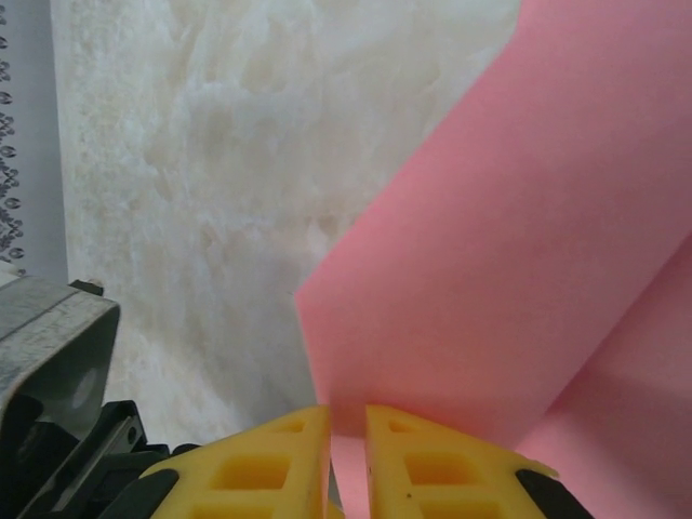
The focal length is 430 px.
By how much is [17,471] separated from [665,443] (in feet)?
0.433

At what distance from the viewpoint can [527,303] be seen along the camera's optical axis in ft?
0.298

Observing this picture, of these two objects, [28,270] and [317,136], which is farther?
[28,270]

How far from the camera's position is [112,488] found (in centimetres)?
11.9

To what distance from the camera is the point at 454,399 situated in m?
0.092

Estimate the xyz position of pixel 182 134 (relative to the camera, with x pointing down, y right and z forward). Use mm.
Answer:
(-70, -89, 229)

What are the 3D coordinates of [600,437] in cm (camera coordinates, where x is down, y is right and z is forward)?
(3.6, 5.3, 8.8)

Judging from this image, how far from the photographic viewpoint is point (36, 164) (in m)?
0.476

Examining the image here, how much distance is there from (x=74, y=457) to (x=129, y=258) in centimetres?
20.9

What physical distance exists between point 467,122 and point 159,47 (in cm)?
21.9

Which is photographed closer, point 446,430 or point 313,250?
point 446,430

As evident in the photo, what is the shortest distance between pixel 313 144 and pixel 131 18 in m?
0.211

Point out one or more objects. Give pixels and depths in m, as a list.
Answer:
- paper plane (519,249): 0.090 m
- worktop (216,162): 0.203 m

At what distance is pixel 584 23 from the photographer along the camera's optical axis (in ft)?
0.270

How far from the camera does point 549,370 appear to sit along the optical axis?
0.300ft

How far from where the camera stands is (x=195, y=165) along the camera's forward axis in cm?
22.0

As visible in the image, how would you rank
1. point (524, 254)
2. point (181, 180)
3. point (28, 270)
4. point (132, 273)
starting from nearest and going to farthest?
point (524, 254) < point (181, 180) < point (132, 273) < point (28, 270)

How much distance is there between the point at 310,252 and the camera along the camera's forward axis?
0.512 feet
